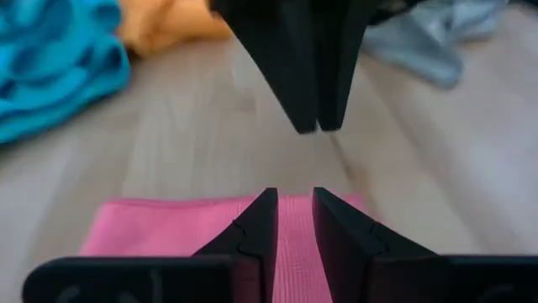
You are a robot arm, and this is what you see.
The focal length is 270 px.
Q: To remove the part of the blue towel seen at (64, 63) from the shot by discarding one half, right or left, which half goes?
A: left
Q: Suppose you stand behind the camera facing the same way. Which shoulder, right or left, is the blue towel seen at (64, 63) closer to?
A: left
